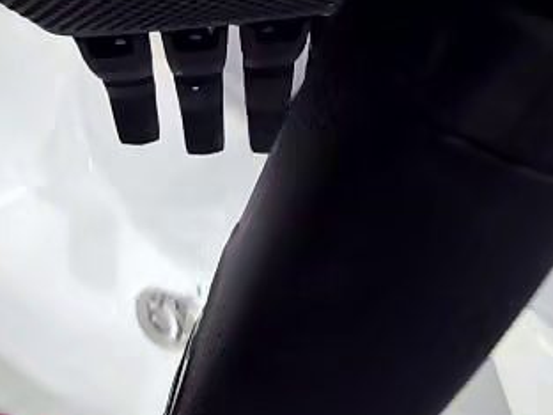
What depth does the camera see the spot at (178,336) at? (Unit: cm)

42.6 centimeters.

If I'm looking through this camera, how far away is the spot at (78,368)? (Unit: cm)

34.5 centimeters.

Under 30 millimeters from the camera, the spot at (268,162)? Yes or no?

No.

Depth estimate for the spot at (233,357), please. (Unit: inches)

2.6 inches.

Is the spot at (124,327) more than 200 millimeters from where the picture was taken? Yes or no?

Yes.

